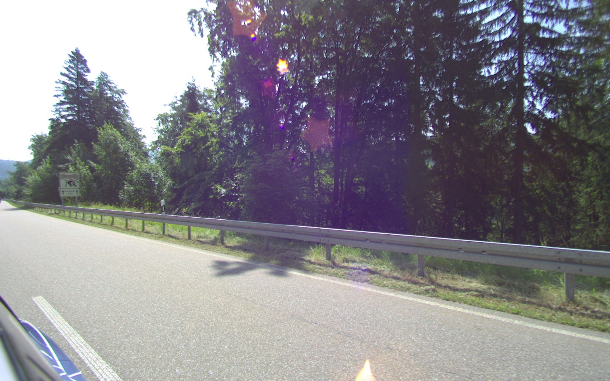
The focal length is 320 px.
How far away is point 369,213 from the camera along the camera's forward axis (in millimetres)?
21589

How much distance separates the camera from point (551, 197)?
74.2ft

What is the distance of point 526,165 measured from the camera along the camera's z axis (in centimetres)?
2170

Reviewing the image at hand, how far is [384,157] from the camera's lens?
63.9 ft

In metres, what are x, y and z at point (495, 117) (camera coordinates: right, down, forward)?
(15.62, -5.61, 25.37)

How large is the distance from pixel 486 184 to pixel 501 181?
4.43 feet

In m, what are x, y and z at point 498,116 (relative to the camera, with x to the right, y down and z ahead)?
(15.78, -5.61, 25.27)

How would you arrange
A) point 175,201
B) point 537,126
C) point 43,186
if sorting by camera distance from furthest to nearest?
point 43,186, point 175,201, point 537,126

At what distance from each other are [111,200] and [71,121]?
1116 inches

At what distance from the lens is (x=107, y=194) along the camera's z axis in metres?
41.7

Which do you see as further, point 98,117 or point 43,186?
point 98,117

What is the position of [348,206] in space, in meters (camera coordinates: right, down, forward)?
(3.53, 1.20, 23.08)

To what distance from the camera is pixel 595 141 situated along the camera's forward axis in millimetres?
23017

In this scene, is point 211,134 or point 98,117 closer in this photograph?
point 211,134

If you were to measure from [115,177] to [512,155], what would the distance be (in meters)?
43.9

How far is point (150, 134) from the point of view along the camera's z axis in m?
71.0

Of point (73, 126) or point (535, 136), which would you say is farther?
point (73, 126)

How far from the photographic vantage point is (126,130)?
60.8m

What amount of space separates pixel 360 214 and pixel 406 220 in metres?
3.56

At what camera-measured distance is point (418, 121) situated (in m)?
20.4

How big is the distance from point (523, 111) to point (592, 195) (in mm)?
11253

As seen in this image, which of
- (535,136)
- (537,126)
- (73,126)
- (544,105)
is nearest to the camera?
(537,126)

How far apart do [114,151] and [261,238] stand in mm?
38867
